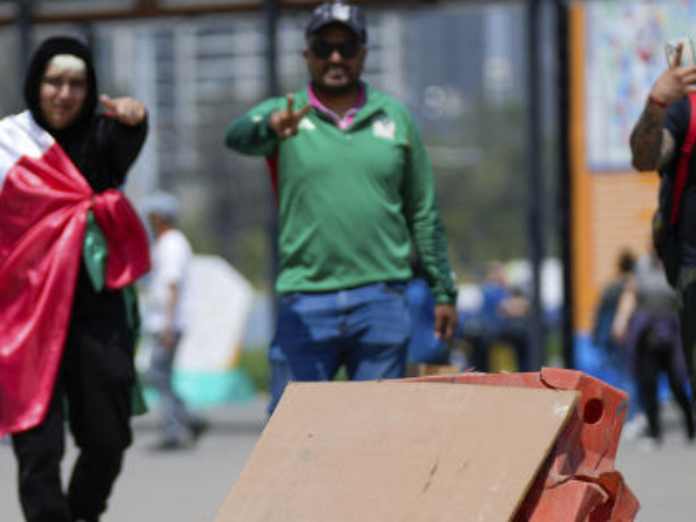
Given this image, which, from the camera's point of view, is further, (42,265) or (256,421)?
(256,421)

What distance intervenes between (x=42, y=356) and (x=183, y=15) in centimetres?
1294

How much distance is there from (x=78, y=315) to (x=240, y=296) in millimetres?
14927

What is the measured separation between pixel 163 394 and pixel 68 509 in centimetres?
1043

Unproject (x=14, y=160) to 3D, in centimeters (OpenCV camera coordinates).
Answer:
(-119, -36, 944)

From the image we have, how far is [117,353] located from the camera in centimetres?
953

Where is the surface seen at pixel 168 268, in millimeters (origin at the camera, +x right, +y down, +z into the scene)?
(-1310, 54, 19335)

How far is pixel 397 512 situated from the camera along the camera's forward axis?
20.6 ft

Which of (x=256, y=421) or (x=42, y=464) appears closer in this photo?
(x=42, y=464)

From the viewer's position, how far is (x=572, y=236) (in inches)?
833

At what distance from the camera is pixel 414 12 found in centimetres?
2174

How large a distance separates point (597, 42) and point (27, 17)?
6.70 metres

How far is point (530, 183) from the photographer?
2191cm

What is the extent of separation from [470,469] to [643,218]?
18802 mm

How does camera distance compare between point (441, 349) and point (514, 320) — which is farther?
point (514, 320)

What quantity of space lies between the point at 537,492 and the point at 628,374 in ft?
47.3

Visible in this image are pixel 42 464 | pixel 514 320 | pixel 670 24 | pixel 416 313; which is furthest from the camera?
pixel 514 320

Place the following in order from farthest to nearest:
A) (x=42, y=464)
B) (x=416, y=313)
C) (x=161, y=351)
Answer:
(x=161, y=351) > (x=416, y=313) > (x=42, y=464)

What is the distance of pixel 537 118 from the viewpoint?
21.5 m

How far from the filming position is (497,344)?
1275 inches

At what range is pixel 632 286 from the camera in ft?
65.0

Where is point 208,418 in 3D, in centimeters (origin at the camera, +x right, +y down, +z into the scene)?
(-140, 157, 2651)

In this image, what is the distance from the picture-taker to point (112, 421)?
31.2 ft
